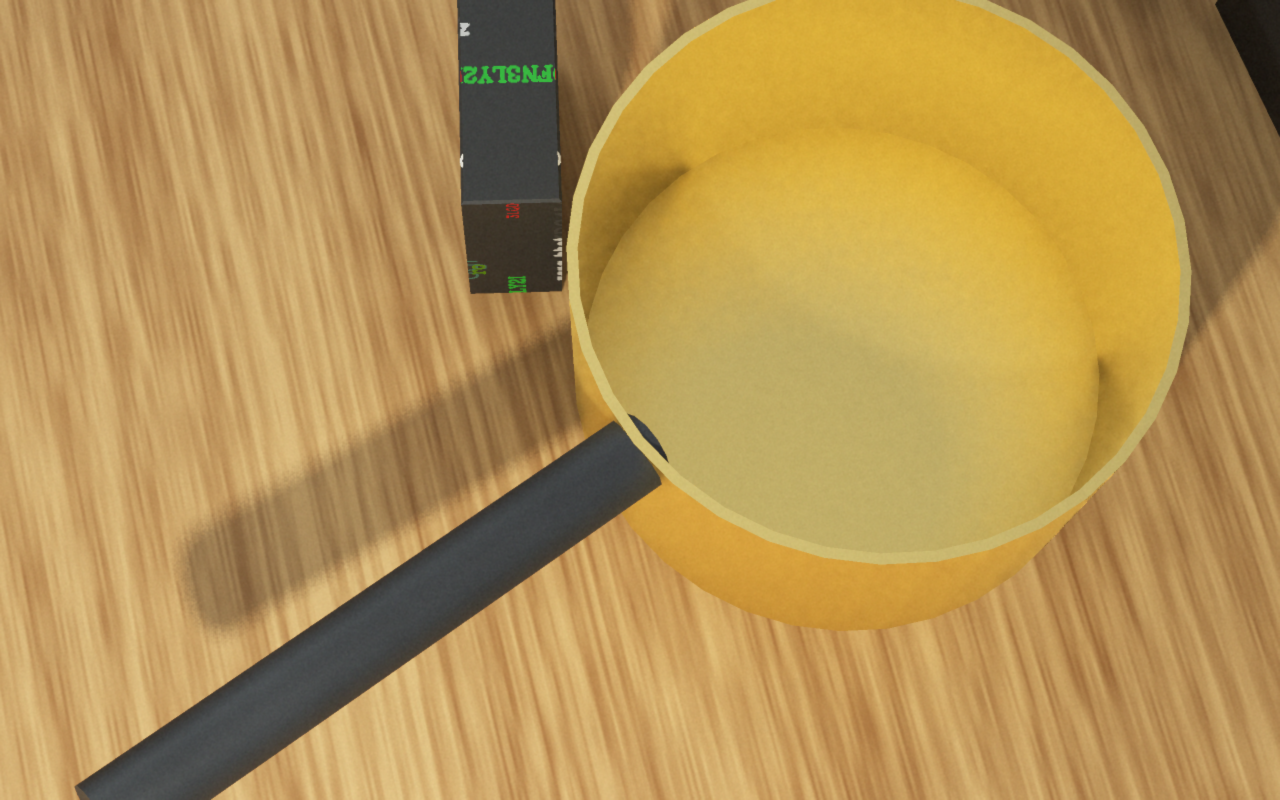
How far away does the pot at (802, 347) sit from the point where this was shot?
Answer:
73.7cm.
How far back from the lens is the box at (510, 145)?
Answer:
67.8cm.
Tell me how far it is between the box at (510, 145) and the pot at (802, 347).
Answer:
11.9cm.
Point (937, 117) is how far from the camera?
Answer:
74.0cm.
